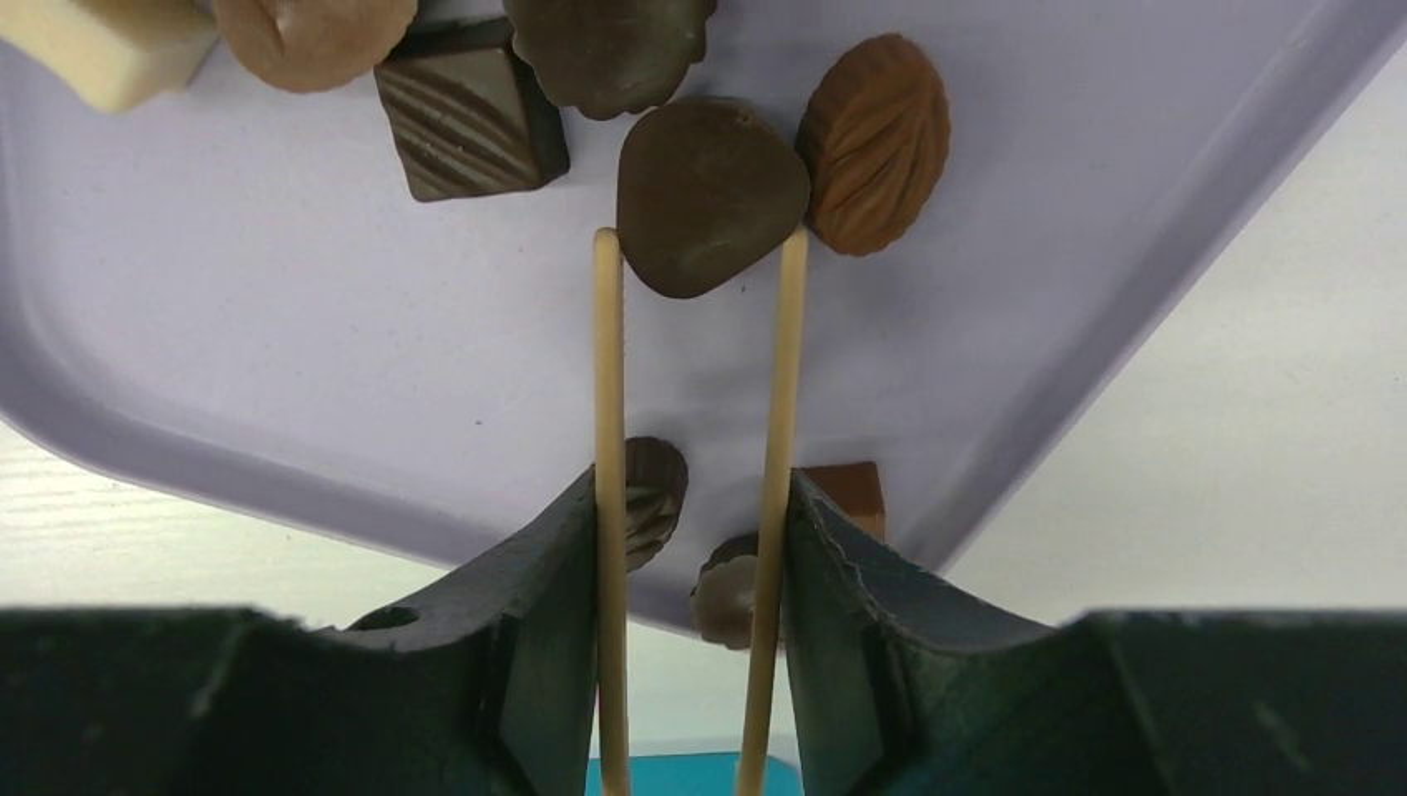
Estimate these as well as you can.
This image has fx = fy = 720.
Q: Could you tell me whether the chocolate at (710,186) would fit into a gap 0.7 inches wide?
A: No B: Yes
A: A
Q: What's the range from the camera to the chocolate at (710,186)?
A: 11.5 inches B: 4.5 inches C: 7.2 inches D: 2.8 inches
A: B
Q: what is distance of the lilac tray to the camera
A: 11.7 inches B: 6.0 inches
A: B
